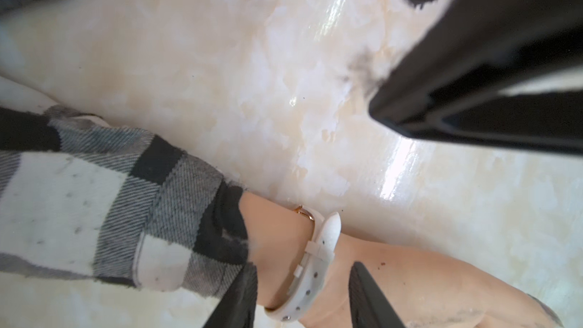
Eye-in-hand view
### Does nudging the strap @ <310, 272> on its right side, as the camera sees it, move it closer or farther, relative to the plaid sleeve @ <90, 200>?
Closer.

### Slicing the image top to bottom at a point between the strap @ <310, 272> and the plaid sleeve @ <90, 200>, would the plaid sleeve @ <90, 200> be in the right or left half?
Left.

